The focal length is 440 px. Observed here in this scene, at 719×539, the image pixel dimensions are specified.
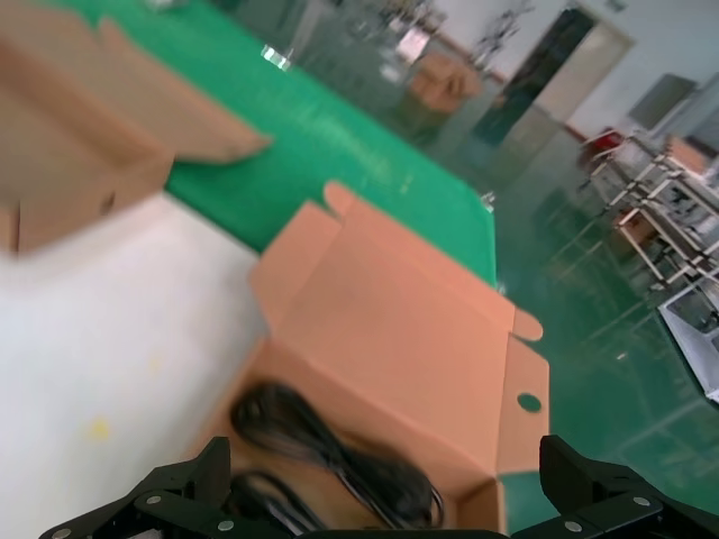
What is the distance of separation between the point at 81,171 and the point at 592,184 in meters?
5.76

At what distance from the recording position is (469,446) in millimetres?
383

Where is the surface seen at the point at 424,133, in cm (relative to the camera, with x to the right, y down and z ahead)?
(50.5, -112.1, 355.8)

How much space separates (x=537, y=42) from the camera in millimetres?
5649

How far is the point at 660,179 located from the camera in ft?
12.65

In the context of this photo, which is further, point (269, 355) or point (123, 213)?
point (123, 213)

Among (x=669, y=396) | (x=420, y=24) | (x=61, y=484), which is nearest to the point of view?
(x=61, y=484)

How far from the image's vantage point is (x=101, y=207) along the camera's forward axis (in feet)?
1.33

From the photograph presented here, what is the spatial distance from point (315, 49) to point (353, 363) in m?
3.75

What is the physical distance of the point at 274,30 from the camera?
3.41m

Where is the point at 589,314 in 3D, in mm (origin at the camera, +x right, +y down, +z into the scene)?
(1487, 284, 2859)

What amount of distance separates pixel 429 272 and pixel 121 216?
1.101 feet

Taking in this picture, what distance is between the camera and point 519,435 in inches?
16.34

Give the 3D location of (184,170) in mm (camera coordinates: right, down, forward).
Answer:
(-210, -120, 520)

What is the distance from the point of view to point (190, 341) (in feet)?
1.25

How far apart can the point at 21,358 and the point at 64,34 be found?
45.5cm

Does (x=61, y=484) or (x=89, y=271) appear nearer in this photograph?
(x=61, y=484)

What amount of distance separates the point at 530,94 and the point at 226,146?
636.9 cm

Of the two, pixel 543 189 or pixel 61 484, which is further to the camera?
pixel 543 189

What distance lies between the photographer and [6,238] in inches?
12.97

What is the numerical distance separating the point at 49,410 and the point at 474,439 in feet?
1.08

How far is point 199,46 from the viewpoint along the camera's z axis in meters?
0.78

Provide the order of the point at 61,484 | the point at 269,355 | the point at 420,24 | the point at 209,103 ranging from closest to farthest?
the point at 61,484 < the point at 269,355 < the point at 209,103 < the point at 420,24
